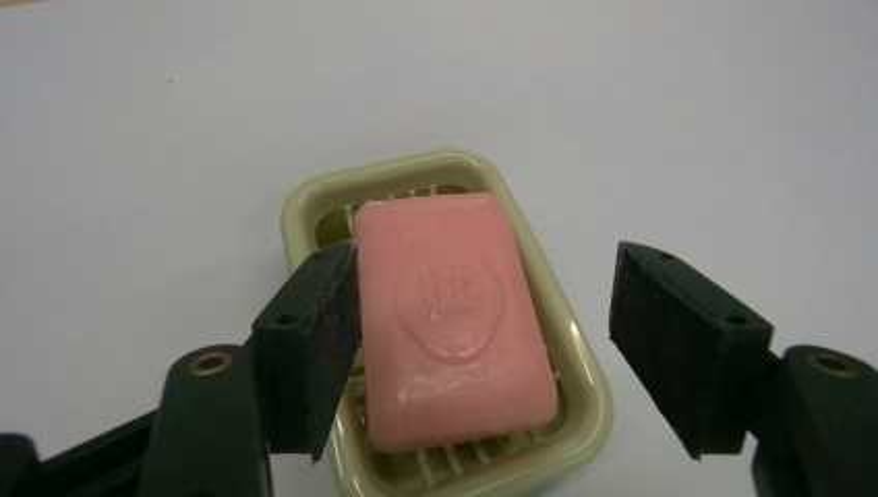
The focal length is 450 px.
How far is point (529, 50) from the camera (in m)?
0.26
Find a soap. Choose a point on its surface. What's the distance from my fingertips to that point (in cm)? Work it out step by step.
Where the fingertips would meet: at (479, 274), depth ~ 11.2 cm
Soap: at (456, 315), depth ~ 12.7 cm
Forward = object depth - fingertip depth = 12.7 - 11.2 = 1.5 cm
Right of the fingertips ~ -0.5 cm
Down from the fingertips ~ 1.3 cm
Total distance = sqrt(forward**2 + right**2 + down**2) = sqrt(1.5**2 + (-0.5)**2 + 1.3**2) = 2.0 cm
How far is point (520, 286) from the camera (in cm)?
13.6
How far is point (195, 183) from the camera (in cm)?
19.9
